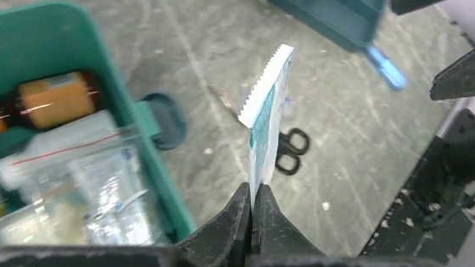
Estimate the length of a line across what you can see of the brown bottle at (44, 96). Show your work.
Physical size ≈ 4.3 cm
Edges: (41, 80), (51, 126)
Size in the image = √((51 − 41)² + (126 − 80)²) = 47 px
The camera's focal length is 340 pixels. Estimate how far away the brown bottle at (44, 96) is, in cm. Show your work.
Depth = focal length × physical size / size in the image = 340 × 4.3 / 47 = 31.1 cm
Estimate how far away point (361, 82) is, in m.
0.486
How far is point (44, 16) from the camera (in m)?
0.248
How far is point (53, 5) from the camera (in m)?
0.242
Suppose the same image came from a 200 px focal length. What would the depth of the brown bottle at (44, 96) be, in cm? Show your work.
Depth = focal length × physical size / size in the image = 200 × 4.3 / 47 = 18.3 cm
